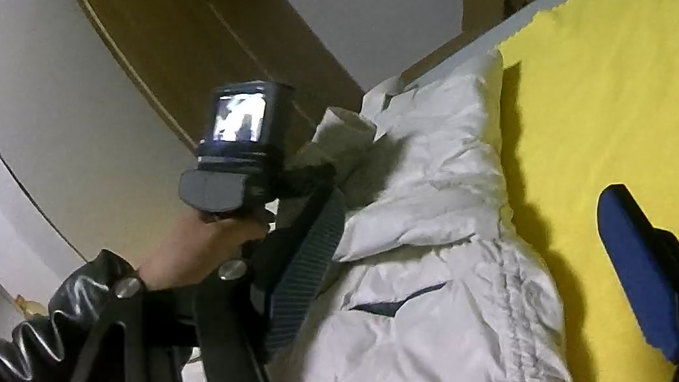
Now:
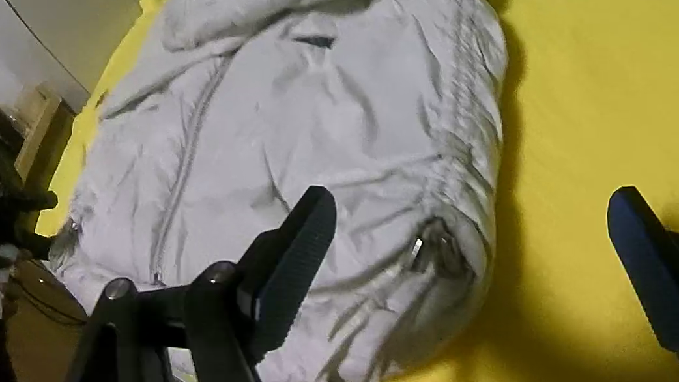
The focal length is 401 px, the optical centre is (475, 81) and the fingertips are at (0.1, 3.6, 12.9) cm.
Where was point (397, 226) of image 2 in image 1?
out of view
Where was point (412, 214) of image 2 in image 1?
out of view
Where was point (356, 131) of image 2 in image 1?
out of view
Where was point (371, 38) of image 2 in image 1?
[427, 314]
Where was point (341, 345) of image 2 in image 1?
out of view
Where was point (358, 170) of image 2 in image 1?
out of view
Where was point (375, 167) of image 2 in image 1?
out of view
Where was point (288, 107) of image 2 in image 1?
out of view
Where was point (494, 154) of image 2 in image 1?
out of view
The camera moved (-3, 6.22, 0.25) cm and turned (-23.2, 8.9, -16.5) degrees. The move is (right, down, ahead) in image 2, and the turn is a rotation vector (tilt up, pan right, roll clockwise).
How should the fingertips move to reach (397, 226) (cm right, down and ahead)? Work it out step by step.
In image 1: out of view, so can't triangulate
Depth by eye ≈ 17.0 cm
Right of the camera ≈ -3.5 cm
Down from the camera ≈ 6.5 cm
Offset = (right, down, depth) - fingertips = (-3.5, 6.5, 17.0) - (0.1, 3.6, 12.9) = (-3.6, 2.9, 4.1) cm
If I closed now, would that point be between the fingertips? no
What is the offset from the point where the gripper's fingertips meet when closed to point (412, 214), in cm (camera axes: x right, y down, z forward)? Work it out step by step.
In image 1: out of view, so can't triangulate
Depth by eye ≈ 17.4 cm
Right of the camera ≈ -2.9 cm
Down from the camera ≈ 6.1 cm
Offset = (right, down, depth) - fingertips = (-2.9, 6.1, 17.4) - (0.1, 3.6, 12.9) = (-3.0, 2.5, 4.5) cm
If I closed now, would that point be between the fingertips? no
